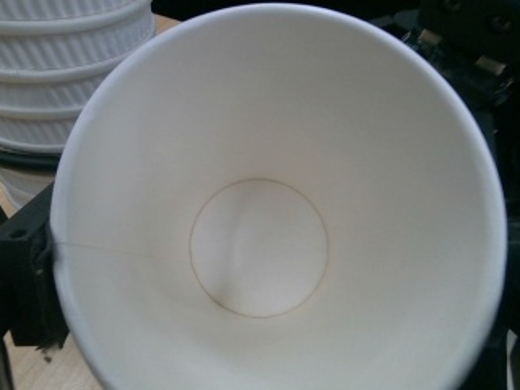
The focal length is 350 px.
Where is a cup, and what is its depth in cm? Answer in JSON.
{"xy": [267, 226], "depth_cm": 12.7}
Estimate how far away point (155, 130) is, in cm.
9.1
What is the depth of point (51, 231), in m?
0.07
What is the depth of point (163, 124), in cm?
9.2
